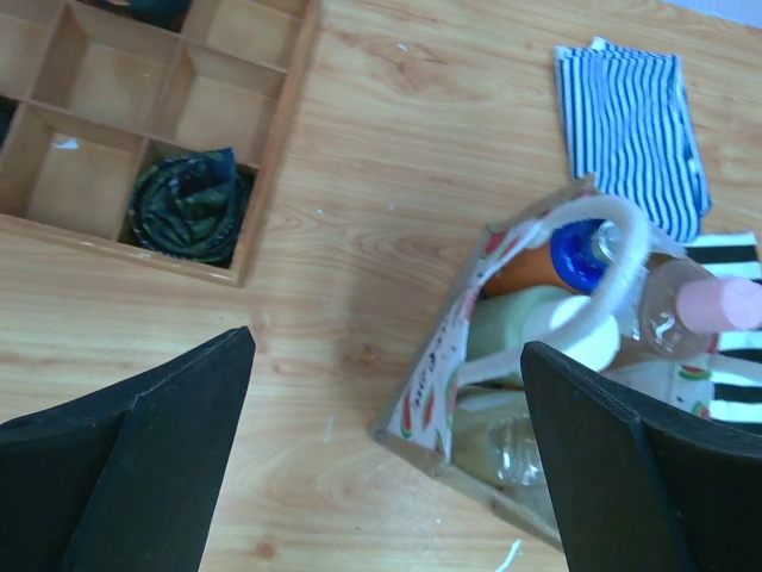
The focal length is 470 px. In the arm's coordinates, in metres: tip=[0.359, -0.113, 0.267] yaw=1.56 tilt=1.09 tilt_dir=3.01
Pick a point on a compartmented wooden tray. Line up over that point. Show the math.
Compartmented wooden tray: at (110, 94)
Going straight down, the gripper lands at: (324, 369)
Error right in the image ≈ -0.189 m
Error up in the image ≈ 0.217 m
Image right, in the arm's axes = (cos(yaw), sin(yaw)) = (cos(1.56), sin(1.56)) = (0.011, 1.000)
Image up, in the arm's axes = (-sin(yaw), cos(yaw)) = (-1.000, 0.011)
Move = error right × image right + error up × image up = -0.189 × (0.011, 1.000) + 0.217 × (-1.000, 0.011) = (-0.219, -0.187) m
Goal = tip + move = (0.359, -0.113) + (-0.219, -0.187) = (0.140, -0.300) m
Distance to move = √((-0.219)² + (-0.187)²) = 0.288 m
Lined up to begin with (within 0.02 m)? 0.288 ≥ 0.02, so no
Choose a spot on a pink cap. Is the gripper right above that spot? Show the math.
Pink cap: at (712, 304)
Going straight down, the gripper lands at: (324, 369)
Error right in the image ≈ 0.191 m
Error up in the image ≈ 0.034 m
Image right, in the arm's axes = (cos(yaw), sin(yaw)) = (cos(1.56), sin(1.56)) = (0.011, 1.000)
Image up, in the arm's axes = (-sin(yaw), cos(yaw)) = (-1.000, 0.011)
Move = error right × image right + error up × image up = 0.191 × (0.011, 1.000) + 0.034 × (-1.000, 0.011) = (-0.032, 0.191) m
Goal = tip + move = (0.359, -0.113) + (-0.032, 0.191) = (0.327, 0.078) m
Distance to move = √((-0.032)² + 0.191²) = 0.194 m
Lined up (within 0.02 m)? 0.194 ≥ 0.02, so no
